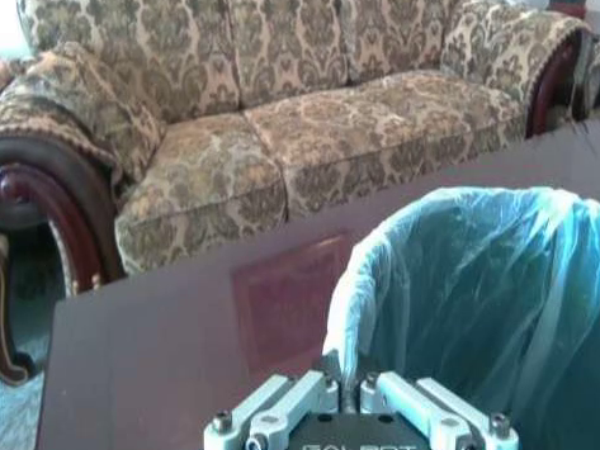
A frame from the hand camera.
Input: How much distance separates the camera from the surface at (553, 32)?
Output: about 1.67m
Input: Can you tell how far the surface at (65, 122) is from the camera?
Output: about 1.28m
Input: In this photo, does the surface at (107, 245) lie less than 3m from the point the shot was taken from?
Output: yes
